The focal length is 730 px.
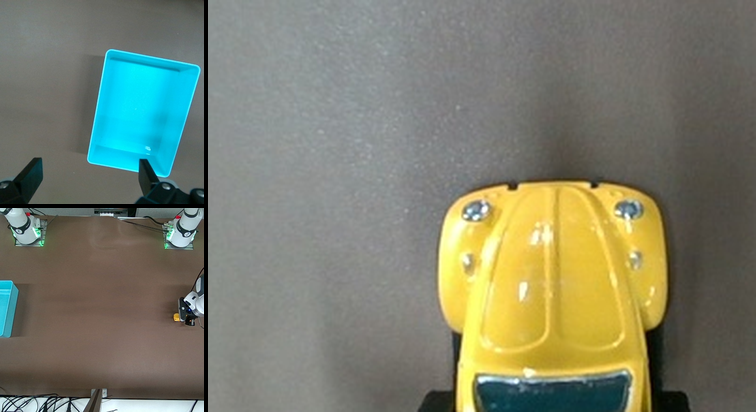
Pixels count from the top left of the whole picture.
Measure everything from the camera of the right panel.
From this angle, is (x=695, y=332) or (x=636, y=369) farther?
(x=695, y=332)

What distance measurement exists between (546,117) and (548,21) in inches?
0.83

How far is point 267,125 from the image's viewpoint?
0.169 m

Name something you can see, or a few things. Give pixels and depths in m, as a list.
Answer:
- car [550, 392]: 0.135 m

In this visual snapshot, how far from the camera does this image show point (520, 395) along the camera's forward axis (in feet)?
0.447

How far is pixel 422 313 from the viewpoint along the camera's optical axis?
17.1 cm

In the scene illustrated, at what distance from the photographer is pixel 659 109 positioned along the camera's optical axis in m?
0.158

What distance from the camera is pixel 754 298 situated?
0.527 feet

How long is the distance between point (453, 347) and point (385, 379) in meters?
0.021

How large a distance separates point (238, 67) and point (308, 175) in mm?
28

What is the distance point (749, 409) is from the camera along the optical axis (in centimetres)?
16.4

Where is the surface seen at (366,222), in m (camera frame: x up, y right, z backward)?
(-0.004, -0.025, -0.169)

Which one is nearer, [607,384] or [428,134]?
[607,384]

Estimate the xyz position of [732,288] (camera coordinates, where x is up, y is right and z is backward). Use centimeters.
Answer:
(-1.9, 5.7, -16.1)

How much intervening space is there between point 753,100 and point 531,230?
5.9 cm

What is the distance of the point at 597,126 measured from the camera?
0.160 m

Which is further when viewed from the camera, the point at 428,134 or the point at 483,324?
the point at 428,134

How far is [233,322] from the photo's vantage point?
0.579 ft
